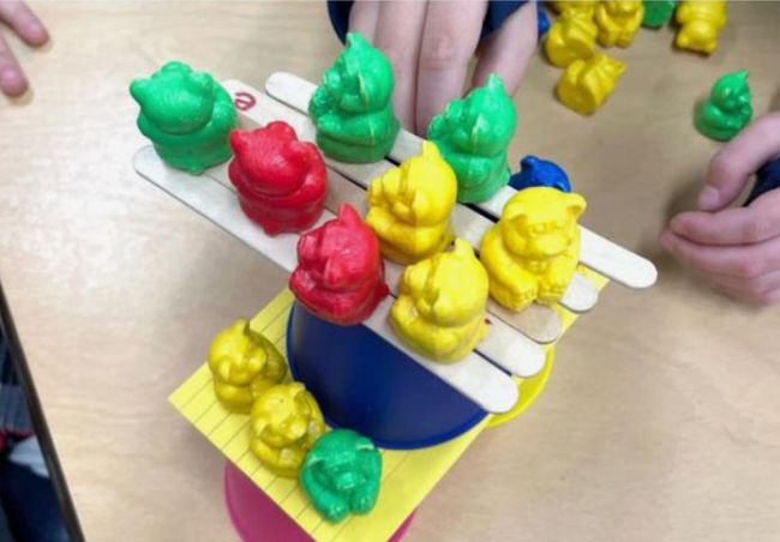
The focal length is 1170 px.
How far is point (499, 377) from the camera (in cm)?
29.8
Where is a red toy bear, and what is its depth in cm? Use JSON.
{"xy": [340, 270], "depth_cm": 27.7}
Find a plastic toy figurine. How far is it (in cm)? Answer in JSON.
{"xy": [355, 104], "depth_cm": 30.3}
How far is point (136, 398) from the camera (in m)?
0.403
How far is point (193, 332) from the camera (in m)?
0.416
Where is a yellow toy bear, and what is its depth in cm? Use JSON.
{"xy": [533, 247], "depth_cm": 28.8}
